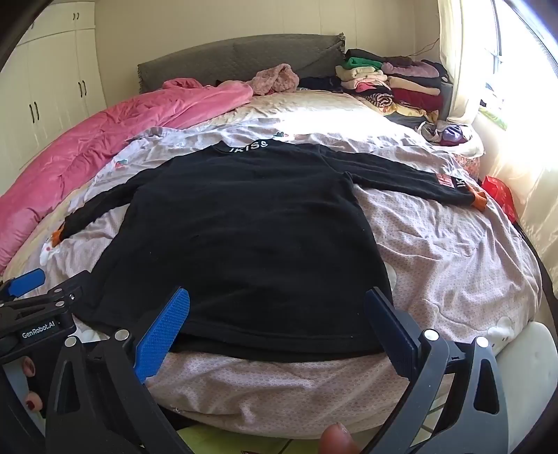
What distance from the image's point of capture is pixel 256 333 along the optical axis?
193mm

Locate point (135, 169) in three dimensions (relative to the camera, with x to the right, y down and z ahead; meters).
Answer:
(-0.421, -0.177, 0.516)

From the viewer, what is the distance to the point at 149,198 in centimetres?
36.1

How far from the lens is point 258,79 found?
56.16 inches

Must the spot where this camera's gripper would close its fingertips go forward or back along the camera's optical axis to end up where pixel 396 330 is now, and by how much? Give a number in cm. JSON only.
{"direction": "back", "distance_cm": 5.9}

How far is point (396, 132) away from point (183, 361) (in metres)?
0.799

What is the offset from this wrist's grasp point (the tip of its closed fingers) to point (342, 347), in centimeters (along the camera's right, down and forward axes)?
(6.2, 7.6, 4.7)

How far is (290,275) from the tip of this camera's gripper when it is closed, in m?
0.106

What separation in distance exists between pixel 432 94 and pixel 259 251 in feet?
6.486

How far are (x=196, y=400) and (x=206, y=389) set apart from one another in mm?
19

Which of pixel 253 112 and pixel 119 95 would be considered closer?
pixel 253 112

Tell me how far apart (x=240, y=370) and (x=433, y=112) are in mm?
2061

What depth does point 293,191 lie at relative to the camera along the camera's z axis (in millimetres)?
354

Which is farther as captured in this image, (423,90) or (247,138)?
(423,90)

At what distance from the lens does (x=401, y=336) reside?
0.066 m

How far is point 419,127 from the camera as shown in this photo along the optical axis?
1.219 meters

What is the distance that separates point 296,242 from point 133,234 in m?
0.262

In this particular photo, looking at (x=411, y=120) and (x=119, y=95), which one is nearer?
(x=411, y=120)

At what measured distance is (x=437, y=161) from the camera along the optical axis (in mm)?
427

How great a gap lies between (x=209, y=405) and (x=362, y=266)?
226mm

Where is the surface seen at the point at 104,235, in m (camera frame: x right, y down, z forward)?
(-0.319, 0.011, 0.300)

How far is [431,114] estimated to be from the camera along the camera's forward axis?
1.259 meters

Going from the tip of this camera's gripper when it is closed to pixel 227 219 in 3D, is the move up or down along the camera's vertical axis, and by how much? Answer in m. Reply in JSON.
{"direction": "up", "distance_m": 0.050}

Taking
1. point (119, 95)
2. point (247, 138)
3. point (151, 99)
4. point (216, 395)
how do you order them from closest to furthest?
point (216, 395) → point (247, 138) → point (151, 99) → point (119, 95)

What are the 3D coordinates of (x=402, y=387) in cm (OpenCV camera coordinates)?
(11.9, 14.9, 13.5)

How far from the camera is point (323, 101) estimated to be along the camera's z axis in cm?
111.8

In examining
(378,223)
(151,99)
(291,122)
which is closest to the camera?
(378,223)
